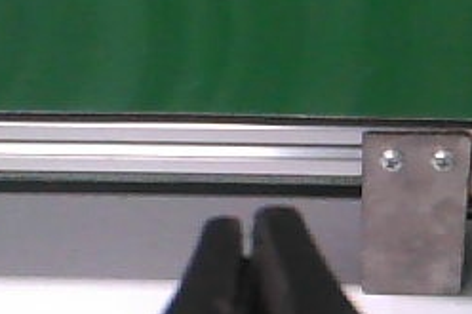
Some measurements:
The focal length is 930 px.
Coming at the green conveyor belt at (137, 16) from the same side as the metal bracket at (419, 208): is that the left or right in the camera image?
right
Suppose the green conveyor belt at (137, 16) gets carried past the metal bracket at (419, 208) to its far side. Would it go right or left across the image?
right
